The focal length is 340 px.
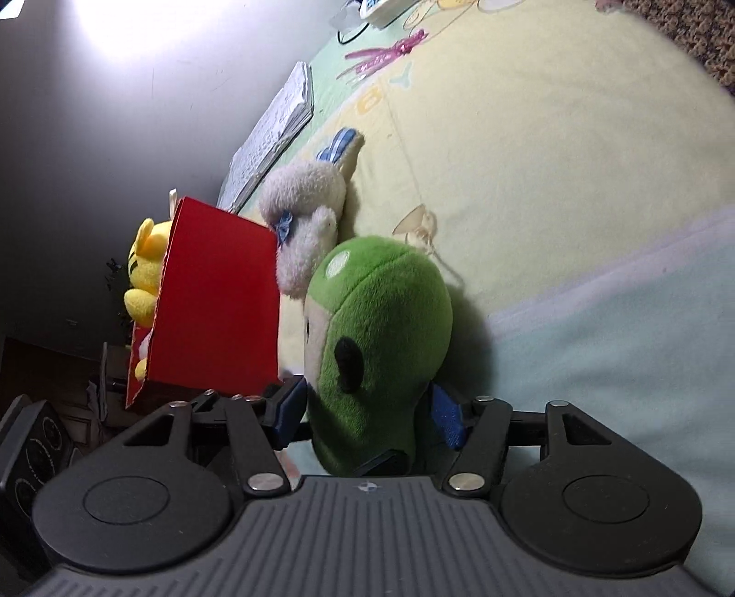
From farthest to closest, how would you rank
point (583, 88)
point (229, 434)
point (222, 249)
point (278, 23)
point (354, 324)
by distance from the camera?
point (278, 23)
point (222, 249)
point (583, 88)
point (354, 324)
point (229, 434)

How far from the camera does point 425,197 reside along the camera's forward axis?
0.224m

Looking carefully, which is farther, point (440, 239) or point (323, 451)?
point (440, 239)

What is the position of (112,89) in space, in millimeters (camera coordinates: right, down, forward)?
(-536, -438, 459)

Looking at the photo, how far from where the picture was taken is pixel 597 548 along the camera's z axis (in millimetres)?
34

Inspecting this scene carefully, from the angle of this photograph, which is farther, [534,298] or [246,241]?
[246,241]

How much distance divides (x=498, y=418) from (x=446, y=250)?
0.132 metres

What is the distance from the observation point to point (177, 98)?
0.536 meters

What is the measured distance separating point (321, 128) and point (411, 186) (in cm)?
21.9

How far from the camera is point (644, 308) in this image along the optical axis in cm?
10.9

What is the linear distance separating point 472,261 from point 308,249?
123 mm

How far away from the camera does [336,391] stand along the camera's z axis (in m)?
0.126

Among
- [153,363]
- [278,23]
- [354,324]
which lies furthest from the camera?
[278,23]

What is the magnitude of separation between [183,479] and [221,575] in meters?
0.024

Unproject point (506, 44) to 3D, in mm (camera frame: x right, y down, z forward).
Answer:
(103, -193, 192)

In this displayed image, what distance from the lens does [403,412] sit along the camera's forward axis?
0.129 m

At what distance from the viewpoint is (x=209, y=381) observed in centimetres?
25.9

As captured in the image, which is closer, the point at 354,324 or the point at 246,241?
the point at 354,324

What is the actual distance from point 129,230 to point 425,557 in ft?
3.761

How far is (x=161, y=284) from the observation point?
0.257 metres

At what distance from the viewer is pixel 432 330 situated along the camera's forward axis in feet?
0.427

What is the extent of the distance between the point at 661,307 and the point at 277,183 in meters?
0.265

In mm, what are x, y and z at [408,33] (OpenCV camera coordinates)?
(43, -298, 299)
